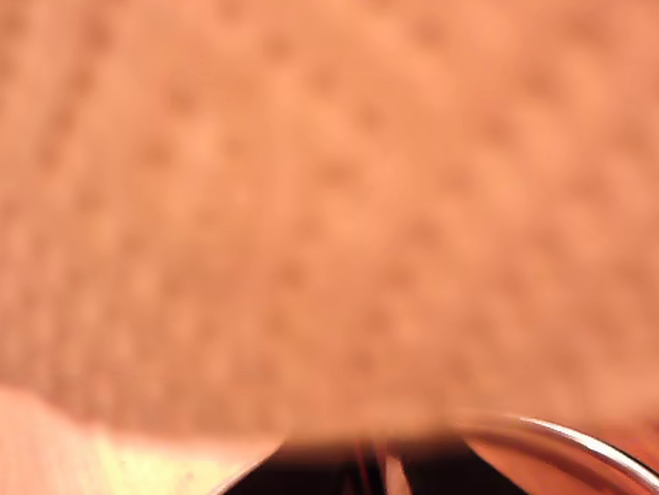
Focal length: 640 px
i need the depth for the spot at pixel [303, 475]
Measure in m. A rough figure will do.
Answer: 0.09 metres
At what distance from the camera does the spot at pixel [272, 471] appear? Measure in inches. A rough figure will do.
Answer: 4 inches
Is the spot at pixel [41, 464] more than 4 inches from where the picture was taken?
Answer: Yes
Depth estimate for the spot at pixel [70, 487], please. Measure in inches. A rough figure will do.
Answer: 8 inches
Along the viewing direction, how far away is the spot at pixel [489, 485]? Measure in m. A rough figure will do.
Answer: 0.09 metres
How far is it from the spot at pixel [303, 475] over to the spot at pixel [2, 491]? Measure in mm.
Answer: 150 millimetres
